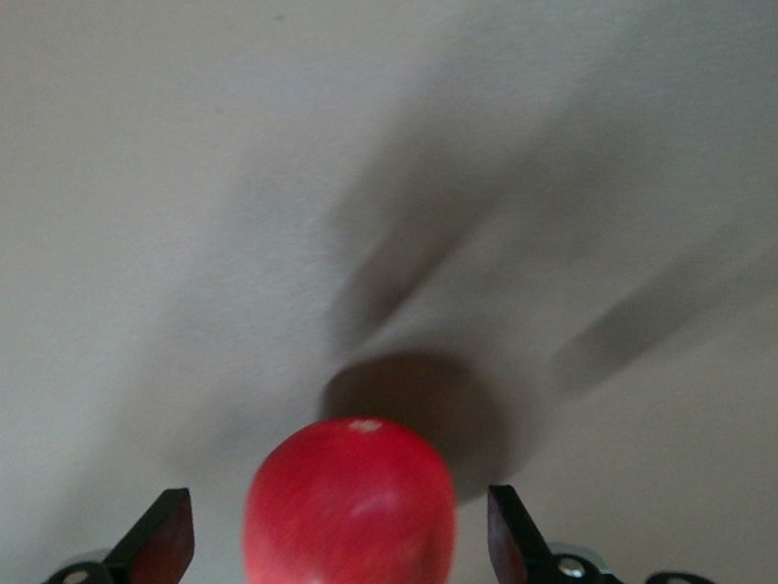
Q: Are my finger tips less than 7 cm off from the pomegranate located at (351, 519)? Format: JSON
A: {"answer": true}
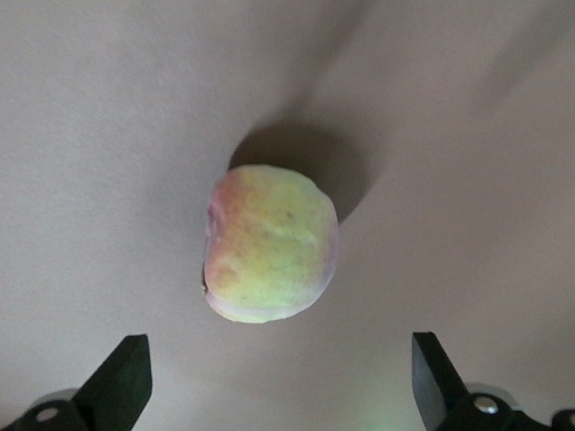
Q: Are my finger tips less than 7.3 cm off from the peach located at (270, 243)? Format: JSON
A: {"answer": true}
